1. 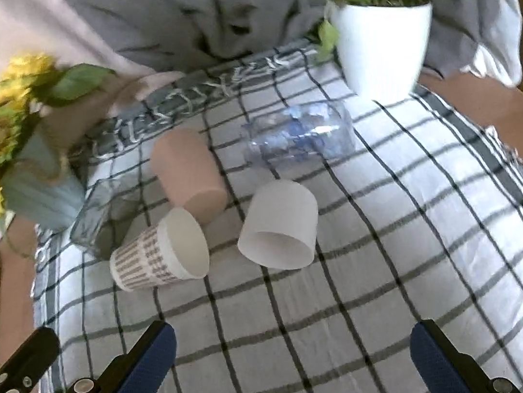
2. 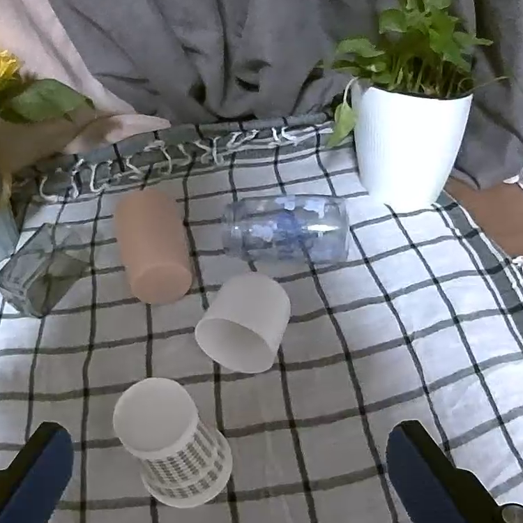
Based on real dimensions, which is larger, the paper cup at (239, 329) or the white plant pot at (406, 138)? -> The white plant pot.
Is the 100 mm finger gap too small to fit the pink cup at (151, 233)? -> No.
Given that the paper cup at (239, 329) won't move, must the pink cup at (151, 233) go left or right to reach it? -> Right.
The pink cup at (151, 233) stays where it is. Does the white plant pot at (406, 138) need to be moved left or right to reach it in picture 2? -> Left.
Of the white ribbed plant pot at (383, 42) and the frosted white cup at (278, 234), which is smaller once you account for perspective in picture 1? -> The frosted white cup.
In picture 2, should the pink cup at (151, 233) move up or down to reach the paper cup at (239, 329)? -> Down.
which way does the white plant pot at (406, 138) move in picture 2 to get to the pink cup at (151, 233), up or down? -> Down.
